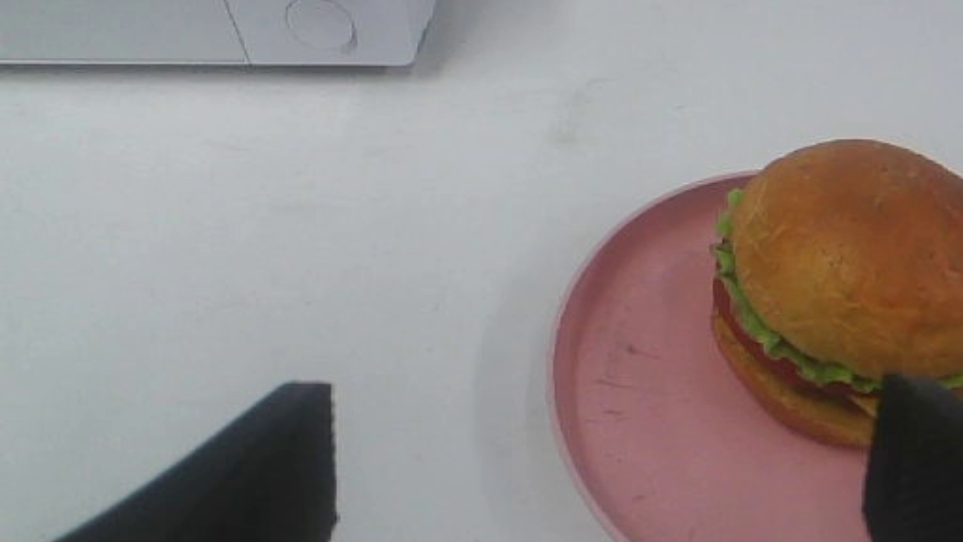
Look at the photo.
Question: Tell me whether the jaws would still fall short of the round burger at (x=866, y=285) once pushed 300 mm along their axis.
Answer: No.

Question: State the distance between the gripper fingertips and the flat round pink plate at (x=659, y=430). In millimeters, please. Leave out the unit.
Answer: 277

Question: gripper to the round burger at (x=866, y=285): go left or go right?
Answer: right

